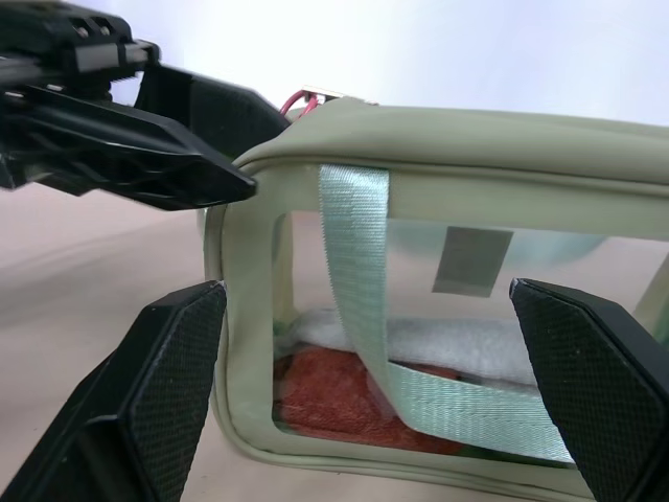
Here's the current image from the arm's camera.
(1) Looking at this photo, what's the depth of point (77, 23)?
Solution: 13.1 cm
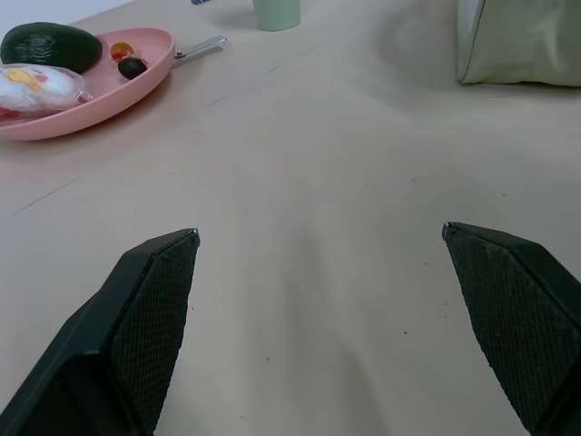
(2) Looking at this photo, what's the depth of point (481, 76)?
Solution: 26.1 cm
